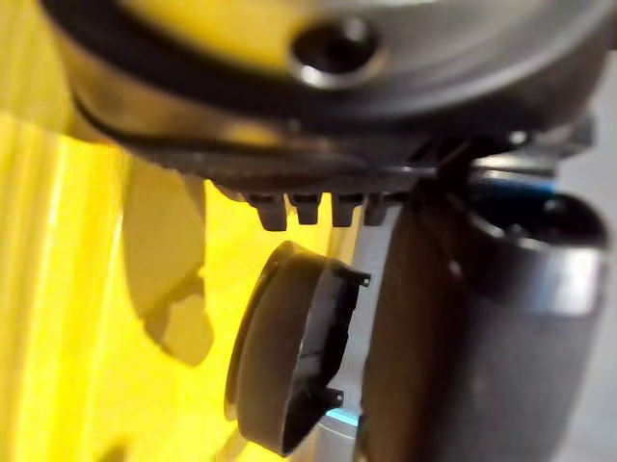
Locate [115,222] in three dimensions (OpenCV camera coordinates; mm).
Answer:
(-68, -8, 95)

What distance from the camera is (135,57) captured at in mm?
45

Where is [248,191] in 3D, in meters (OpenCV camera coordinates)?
(-0.020, -0.015, 0.078)

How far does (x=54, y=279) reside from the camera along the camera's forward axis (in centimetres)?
8.1

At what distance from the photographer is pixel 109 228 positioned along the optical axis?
3.69 inches

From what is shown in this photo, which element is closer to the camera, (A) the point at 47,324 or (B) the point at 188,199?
(A) the point at 47,324

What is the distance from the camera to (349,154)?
5.6cm

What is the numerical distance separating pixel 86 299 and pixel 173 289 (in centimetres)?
3.6

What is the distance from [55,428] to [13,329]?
1.58 inches

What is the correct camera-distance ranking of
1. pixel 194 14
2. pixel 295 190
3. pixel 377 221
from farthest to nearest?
pixel 377 221 > pixel 295 190 > pixel 194 14

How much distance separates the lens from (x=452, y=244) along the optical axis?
49 millimetres

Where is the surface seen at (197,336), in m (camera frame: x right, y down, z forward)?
(-0.065, 0.047, 0.151)

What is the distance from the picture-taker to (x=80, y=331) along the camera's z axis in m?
0.092

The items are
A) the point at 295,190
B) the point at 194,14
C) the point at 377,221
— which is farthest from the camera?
the point at 377,221

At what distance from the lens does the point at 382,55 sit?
0.047m

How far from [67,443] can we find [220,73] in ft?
0.418

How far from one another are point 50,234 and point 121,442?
95mm

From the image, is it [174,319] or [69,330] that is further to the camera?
[174,319]

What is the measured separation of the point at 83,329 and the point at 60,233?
1.31 inches

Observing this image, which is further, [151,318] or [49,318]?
[151,318]

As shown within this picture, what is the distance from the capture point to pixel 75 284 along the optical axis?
0.087 m

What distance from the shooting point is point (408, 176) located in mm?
63
